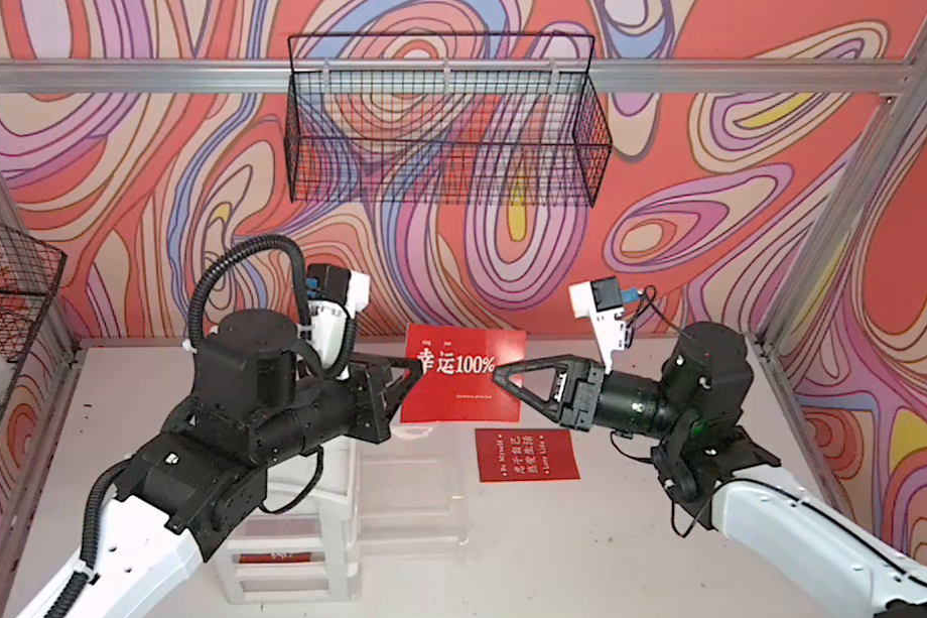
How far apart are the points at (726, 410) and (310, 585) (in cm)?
52.4
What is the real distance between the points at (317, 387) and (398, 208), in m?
0.574
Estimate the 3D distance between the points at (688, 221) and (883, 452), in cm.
41.9
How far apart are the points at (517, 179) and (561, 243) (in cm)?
13.5
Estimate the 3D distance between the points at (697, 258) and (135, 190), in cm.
85.3
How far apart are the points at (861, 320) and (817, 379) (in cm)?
14.1
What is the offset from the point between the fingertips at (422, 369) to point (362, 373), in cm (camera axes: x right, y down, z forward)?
-5.3, 0.9, -9.7
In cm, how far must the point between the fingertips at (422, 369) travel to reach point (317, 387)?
12.7
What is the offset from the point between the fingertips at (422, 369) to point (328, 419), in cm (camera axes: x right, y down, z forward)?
-8.0, 4.6, -9.4
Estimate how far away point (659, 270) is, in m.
1.173
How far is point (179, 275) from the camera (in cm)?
117.0
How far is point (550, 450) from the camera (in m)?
1.090
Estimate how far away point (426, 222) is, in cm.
111.1
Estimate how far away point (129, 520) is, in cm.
48.6
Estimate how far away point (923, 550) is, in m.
0.924
